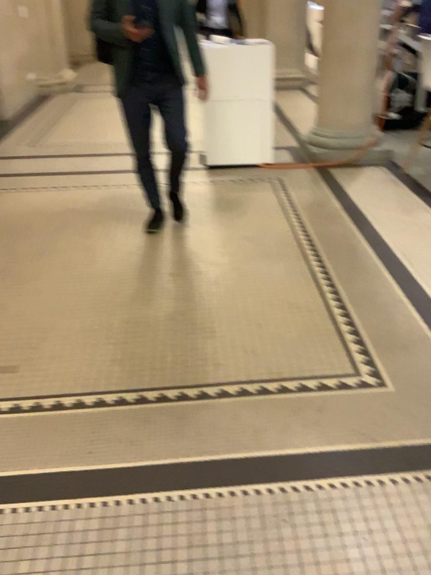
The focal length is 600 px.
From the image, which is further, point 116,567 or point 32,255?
point 32,255

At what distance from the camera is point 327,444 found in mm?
2079

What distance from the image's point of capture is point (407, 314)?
285cm

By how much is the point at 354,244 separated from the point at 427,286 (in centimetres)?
64

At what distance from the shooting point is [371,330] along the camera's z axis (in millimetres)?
2724

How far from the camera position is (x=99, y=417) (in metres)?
2.27

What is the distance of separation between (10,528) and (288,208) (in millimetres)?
2963

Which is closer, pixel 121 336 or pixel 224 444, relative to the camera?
pixel 224 444

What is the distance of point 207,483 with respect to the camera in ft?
6.40

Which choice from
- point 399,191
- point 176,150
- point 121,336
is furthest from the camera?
point 399,191

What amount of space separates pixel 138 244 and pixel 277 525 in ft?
7.46

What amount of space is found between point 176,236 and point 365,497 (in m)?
2.30

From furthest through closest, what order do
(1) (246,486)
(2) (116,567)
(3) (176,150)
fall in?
(3) (176,150), (1) (246,486), (2) (116,567)

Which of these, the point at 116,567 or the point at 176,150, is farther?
the point at 176,150

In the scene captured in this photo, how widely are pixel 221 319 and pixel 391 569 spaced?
145cm

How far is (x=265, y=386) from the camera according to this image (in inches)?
94.3

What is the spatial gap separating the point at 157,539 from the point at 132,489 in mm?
217

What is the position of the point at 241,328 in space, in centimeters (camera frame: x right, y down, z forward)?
(12, 19, 280)

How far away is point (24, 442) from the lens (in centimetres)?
217

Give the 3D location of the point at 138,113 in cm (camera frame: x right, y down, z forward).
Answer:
(-48, -109, 372)

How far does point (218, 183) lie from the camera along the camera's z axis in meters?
4.81

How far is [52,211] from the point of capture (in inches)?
172

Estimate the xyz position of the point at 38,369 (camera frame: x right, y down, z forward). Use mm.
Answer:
(-750, 347, 2559)
